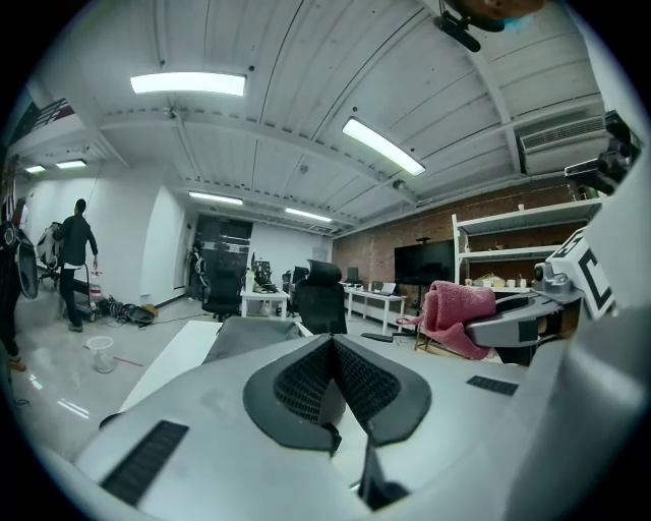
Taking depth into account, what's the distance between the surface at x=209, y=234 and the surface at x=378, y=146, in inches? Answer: Looks like 205.7 inches.
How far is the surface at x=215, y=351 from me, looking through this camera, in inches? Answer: I'd say 11.5 inches.
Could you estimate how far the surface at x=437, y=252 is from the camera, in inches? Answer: Close to 88.1 inches.
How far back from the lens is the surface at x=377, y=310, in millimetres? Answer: The camera is 3598 millimetres from the surface at x=377, y=310.
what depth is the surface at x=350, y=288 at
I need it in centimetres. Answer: Roughly 383.7 centimetres.
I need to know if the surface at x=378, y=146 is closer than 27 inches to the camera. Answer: no
